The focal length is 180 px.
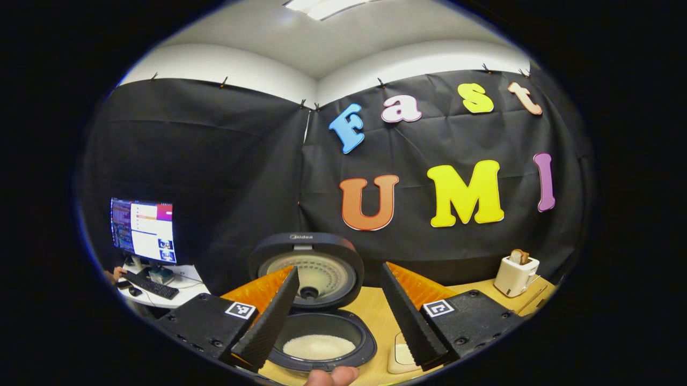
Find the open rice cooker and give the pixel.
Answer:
(322, 335)

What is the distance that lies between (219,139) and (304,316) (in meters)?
0.928

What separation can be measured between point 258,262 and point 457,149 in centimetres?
79.0

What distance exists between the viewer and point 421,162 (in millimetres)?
676

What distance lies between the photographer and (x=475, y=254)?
50.0 cm

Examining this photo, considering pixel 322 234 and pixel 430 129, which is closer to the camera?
pixel 322 234

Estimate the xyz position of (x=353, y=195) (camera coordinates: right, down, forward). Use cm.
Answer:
(5.9, 0.9, 84.7)

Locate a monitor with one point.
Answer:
(142, 229)

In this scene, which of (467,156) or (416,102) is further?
(416,102)

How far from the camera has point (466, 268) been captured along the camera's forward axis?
519 millimetres

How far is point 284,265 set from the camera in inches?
10.26

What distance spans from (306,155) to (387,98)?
2.101ft

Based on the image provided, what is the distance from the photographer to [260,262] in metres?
0.240

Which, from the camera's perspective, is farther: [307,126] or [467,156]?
[307,126]

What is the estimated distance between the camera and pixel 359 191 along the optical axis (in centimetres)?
83.8

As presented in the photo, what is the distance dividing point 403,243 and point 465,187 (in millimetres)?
373

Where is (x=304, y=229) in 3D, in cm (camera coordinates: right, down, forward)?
(-22.6, 23.4, 97.3)

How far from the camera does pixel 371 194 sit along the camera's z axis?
31.44 inches

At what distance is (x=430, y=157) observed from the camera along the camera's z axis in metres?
0.651
